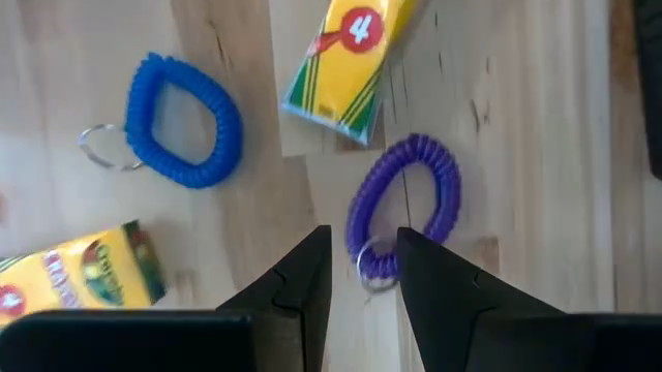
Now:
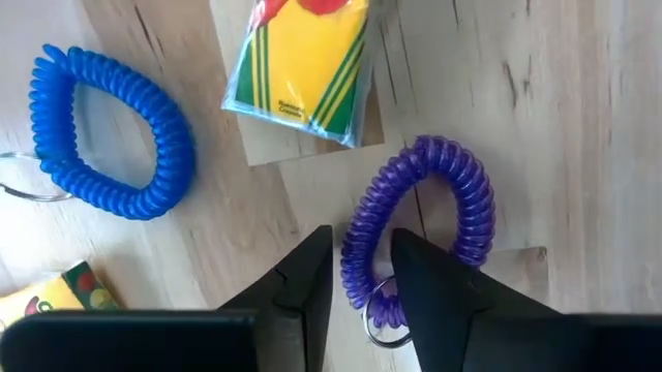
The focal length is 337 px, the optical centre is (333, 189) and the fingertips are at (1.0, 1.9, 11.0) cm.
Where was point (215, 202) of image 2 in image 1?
[251, 182]
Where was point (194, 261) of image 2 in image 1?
[225, 228]
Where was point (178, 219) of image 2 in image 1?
[218, 193]
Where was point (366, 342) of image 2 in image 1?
[363, 302]
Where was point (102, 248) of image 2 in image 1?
[152, 211]
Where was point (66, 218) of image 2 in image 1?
[129, 185]
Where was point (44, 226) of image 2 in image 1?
[112, 188]
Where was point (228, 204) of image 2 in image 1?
[261, 184]
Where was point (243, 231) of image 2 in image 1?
[270, 207]
